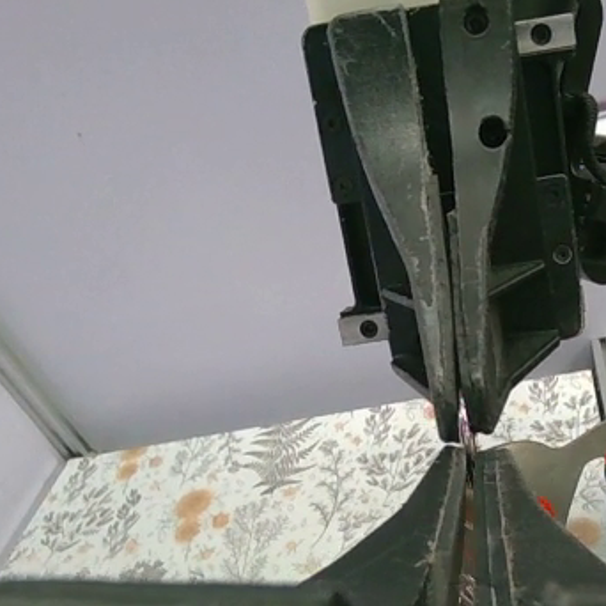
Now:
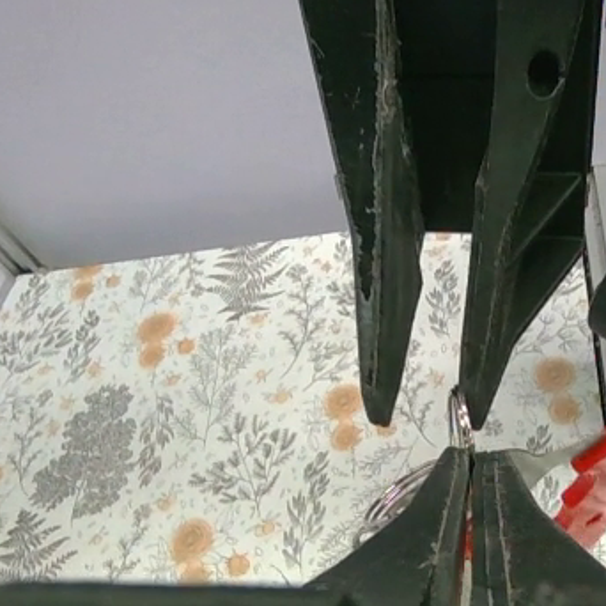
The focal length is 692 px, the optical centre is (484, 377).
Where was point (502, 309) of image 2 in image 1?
moved
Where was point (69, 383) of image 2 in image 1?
[107, 560]
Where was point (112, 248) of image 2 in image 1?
[157, 432]
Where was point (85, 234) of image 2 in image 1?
[135, 419]
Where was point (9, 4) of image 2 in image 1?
[92, 226]
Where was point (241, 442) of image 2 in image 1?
out of view
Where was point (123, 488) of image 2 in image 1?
out of view
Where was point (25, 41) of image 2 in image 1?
[101, 254]
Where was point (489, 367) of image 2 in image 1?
moved
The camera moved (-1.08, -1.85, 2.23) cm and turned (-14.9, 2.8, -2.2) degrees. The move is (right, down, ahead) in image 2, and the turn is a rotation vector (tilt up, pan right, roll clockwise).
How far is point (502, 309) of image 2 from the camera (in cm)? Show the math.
In image 1: it moved, so can't triangulate
Estimated depth: about 16.3 cm
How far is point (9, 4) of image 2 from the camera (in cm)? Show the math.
In image 1: (92, 226)
Lens distortion: too large to triangulate
Estimated depth: about 64.7 cm
